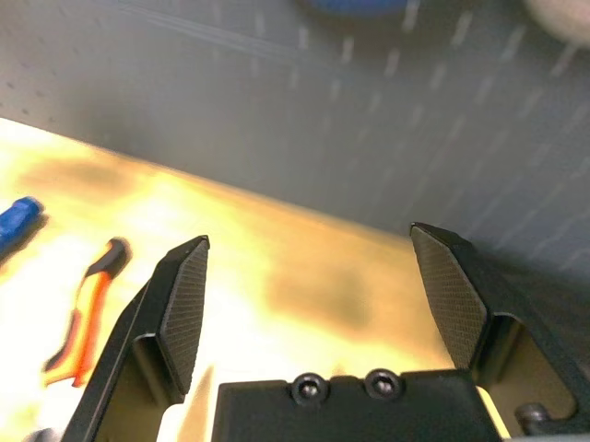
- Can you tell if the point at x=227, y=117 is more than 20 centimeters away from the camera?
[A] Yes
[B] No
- A
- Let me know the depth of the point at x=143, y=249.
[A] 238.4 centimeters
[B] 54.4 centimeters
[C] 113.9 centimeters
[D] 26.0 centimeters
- D
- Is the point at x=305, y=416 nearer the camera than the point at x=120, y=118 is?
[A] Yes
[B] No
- A
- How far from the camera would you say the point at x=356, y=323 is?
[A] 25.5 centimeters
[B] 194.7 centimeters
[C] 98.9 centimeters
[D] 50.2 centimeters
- A
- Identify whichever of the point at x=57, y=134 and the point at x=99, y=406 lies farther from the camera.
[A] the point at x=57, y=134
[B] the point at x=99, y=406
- A
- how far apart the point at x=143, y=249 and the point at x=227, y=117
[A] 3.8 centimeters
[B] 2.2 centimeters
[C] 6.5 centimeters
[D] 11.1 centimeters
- D
